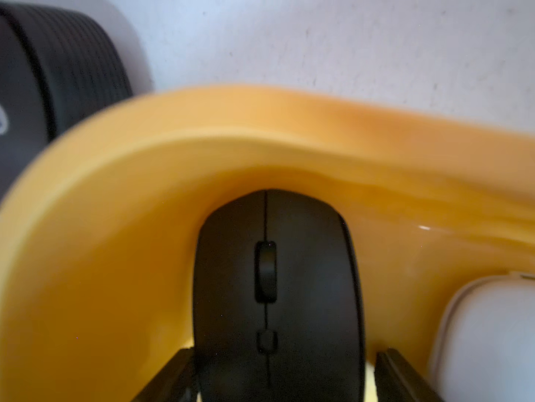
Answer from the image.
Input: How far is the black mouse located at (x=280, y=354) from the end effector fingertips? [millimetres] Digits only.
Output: 20
